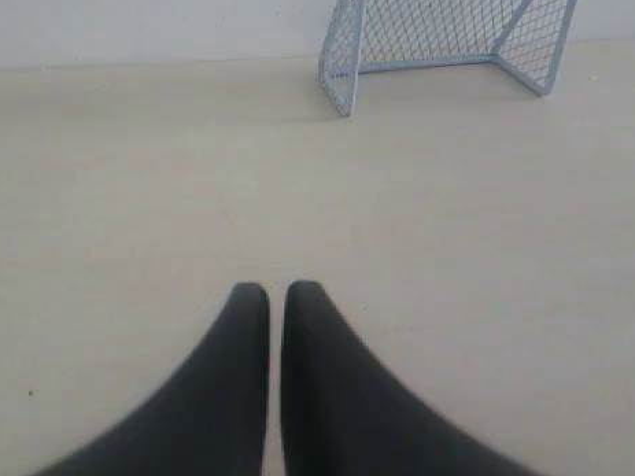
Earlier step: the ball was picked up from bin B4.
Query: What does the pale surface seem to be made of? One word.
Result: Wood
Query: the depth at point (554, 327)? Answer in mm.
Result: approx. 393 mm
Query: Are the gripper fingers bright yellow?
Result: No, the gripper fingers are dark, almost black.
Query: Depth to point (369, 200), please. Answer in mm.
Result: approx. 487 mm
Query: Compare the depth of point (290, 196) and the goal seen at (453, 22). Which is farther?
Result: the goal seen at (453, 22)
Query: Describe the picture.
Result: Two dark, blurry gripper fingers point over a plain pale surface, with a small netted goal frame near the top edge.
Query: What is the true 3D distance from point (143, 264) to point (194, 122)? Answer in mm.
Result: approx. 192 mm
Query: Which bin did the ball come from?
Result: The ball came from bin B4.
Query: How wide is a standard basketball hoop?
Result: A standard basketball hoop is about 46 cm (18 inches) in diameter.
